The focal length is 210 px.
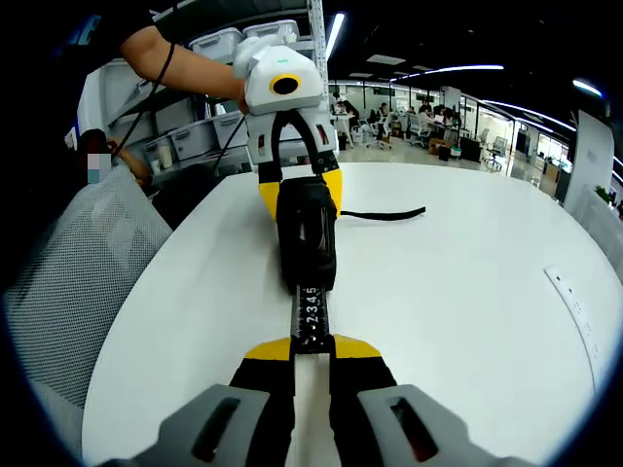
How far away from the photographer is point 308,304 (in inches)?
5.90

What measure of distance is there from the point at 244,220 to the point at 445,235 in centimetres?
28.9

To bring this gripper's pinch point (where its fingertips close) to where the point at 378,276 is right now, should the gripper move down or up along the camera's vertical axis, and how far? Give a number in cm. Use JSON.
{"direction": "up", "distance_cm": 2.7}

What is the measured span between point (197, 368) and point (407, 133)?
562.7 cm

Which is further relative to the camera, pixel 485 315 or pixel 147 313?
pixel 147 313

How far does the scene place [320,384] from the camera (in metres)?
0.115

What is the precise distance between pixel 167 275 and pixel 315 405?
0.221 metres

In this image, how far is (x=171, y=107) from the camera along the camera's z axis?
1.435 m

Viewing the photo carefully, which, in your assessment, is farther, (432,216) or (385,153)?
(385,153)

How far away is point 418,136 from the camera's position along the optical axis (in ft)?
13.360

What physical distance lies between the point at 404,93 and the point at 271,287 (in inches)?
257.55

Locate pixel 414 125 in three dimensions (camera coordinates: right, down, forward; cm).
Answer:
(245.0, -286.6, 408.8)

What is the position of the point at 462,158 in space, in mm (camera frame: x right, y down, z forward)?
(3370, -1889, 3535)

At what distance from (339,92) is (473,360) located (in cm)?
624.6

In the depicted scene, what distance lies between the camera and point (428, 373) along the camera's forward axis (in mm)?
109

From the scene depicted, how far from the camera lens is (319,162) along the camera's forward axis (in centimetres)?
20.0

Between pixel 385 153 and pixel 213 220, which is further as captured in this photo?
pixel 385 153

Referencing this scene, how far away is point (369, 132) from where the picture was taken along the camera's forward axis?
4068 mm

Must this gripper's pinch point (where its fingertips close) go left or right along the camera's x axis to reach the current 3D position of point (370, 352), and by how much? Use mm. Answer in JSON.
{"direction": "right", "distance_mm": 21}

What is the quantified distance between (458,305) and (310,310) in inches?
5.39

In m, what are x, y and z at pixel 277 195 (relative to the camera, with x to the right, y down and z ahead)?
(-0.034, -0.043, 0.186)

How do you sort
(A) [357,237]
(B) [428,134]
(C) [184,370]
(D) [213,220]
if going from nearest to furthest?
(C) [184,370]
(A) [357,237]
(D) [213,220]
(B) [428,134]

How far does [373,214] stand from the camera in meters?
0.272

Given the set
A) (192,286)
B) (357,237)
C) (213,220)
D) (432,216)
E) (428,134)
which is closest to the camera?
(192,286)

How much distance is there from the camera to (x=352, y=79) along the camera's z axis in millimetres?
4453

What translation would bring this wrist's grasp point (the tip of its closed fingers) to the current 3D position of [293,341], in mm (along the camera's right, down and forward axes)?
(-16, -4, -18)

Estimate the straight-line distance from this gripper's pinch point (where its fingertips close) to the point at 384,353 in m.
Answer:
0.052
